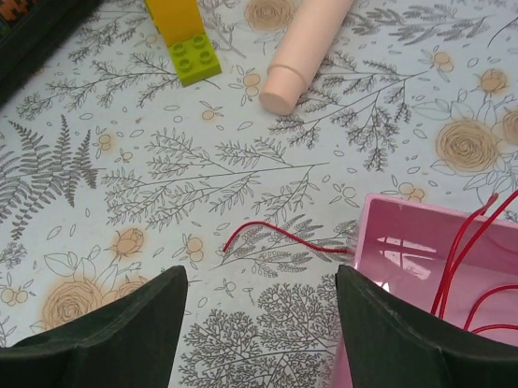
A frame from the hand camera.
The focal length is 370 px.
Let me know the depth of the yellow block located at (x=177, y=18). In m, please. 0.258 m
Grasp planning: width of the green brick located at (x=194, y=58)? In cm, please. 3.1 cm
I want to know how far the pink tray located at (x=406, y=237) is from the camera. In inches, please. 8.1 in
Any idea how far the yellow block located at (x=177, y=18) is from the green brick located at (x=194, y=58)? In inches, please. 1.1 in
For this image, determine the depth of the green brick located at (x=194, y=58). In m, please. 0.272 m
